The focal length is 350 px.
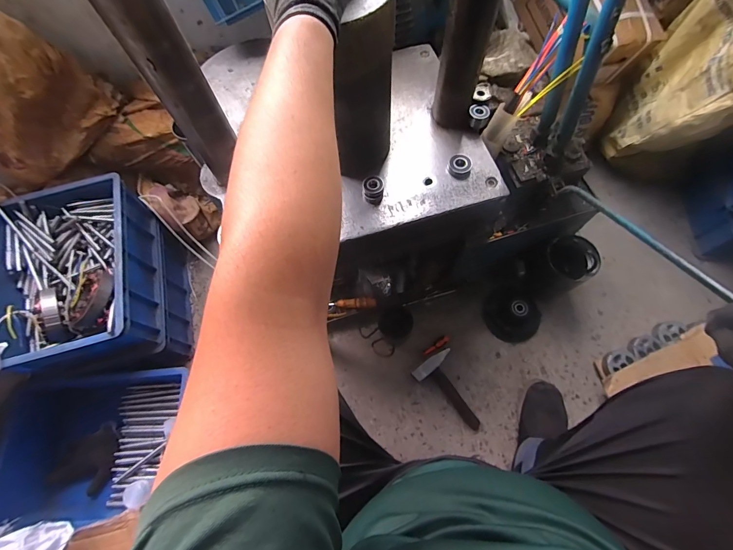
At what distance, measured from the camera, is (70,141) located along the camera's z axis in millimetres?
902

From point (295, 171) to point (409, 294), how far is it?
74.9 centimetres

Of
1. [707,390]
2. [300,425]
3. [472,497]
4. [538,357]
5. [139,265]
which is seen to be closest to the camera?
[300,425]

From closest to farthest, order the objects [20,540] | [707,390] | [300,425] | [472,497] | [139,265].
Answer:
[300,425] → [472,497] → [707,390] → [20,540] → [139,265]

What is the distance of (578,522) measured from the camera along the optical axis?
354 mm

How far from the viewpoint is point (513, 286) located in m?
0.931

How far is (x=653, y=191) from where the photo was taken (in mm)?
1037

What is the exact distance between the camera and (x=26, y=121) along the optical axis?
2.596 ft

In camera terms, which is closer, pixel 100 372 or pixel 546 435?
pixel 546 435

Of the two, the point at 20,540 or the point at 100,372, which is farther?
the point at 100,372

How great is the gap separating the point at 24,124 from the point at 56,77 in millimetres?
133

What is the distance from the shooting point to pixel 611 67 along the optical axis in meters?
0.924

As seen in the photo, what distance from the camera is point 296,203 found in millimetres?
216

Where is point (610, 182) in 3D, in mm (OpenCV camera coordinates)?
(763, -291, 1087)

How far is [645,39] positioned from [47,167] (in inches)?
59.75

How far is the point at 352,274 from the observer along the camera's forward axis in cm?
93.3

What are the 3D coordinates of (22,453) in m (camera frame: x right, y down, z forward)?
(-0.777, 0.404, 0.782)

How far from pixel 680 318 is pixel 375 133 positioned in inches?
38.48

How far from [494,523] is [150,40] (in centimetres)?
61.2

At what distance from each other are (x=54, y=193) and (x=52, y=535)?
0.734 m

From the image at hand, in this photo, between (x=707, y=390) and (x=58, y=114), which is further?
(x=58, y=114)

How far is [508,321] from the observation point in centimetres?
93.3

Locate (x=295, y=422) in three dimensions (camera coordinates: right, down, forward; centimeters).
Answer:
(-3.8, 7.8, 18.5)
